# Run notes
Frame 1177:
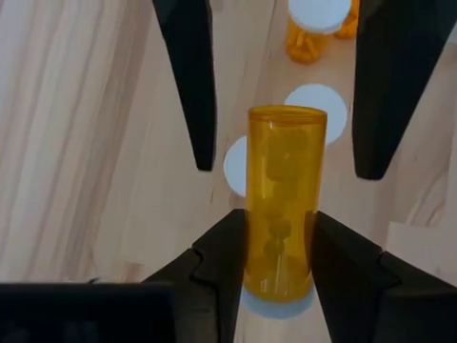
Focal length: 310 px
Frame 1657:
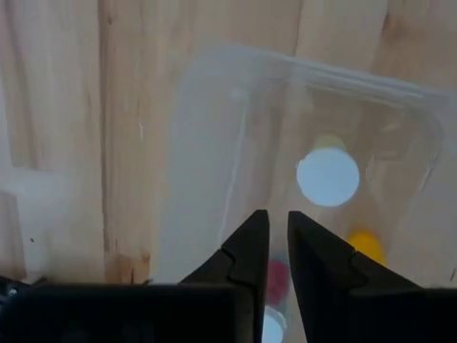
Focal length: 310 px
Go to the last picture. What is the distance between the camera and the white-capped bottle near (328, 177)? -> Roughly 137 mm from the viewpoint.
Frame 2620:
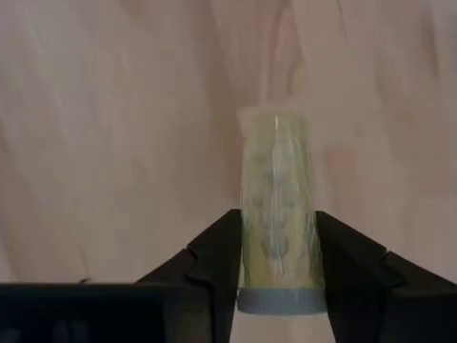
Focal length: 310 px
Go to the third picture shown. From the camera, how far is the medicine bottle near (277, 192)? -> About 94 mm from the camera.
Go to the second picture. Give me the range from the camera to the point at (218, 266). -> I'd say 66 mm.
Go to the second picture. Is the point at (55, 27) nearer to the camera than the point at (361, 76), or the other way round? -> The point at (361, 76) is in front.
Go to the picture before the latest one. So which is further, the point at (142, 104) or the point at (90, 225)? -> The point at (90, 225) sits farther back.
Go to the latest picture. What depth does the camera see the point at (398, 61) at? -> Roughly 187 mm.
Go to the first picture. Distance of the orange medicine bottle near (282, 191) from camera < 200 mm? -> Yes
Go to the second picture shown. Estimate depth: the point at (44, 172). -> Depth: 278 mm.
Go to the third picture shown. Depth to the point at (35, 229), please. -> The camera is 168 mm from the point at (35, 229).
